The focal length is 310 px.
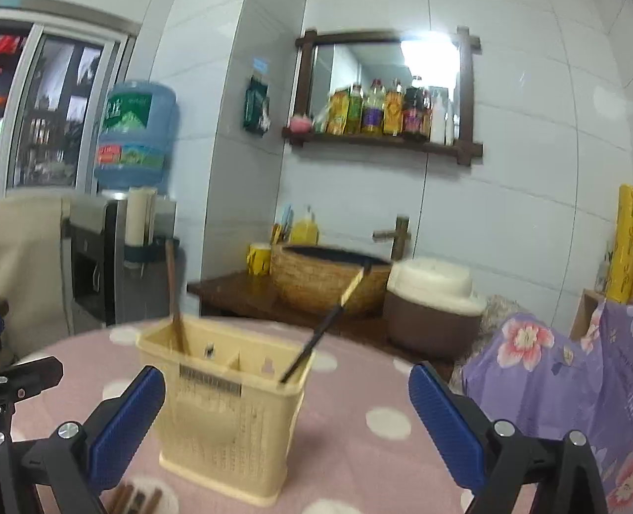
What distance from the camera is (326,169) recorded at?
1.166m

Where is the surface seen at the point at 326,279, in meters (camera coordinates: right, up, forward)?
(0.023, -0.055, 0.734)

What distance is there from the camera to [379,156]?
3.517 ft

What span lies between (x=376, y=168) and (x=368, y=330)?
62.8 cm

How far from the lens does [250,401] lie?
0.636ft

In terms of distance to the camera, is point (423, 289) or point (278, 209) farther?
point (278, 209)

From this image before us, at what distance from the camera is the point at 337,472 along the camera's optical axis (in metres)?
0.277

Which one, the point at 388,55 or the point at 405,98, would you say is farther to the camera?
the point at 388,55

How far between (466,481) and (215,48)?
120.4 cm

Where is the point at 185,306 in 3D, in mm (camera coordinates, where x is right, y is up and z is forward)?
(-464, -174, 999)

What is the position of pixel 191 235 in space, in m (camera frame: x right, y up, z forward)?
(-0.418, 0.075, 0.958)

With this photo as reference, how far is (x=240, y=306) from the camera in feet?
2.621

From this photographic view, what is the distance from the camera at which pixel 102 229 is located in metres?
0.734

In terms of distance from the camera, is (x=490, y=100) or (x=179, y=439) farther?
(x=490, y=100)

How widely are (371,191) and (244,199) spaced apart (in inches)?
18.43

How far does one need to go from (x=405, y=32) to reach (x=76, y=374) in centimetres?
142.4

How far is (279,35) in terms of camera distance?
1.021m

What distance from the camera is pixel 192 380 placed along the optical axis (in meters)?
0.202

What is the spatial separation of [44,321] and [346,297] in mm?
1204

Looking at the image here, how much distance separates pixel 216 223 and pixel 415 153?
74.2cm

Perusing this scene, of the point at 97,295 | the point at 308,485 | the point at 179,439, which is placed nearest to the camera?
the point at 179,439

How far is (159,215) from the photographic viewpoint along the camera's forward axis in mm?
925

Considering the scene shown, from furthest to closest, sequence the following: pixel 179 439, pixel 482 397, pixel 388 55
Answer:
1. pixel 388 55
2. pixel 482 397
3. pixel 179 439
